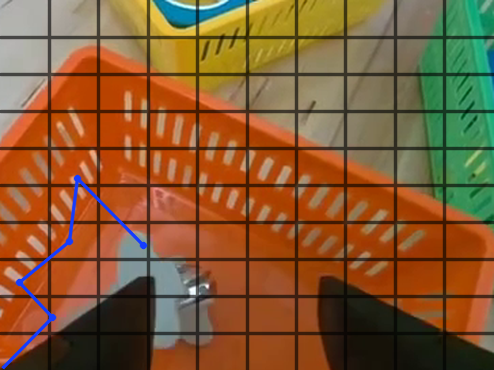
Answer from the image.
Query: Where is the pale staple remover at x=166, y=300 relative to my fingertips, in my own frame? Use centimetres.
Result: left by 2.0 cm; down by 1.3 cm; forward by 2.0 cm
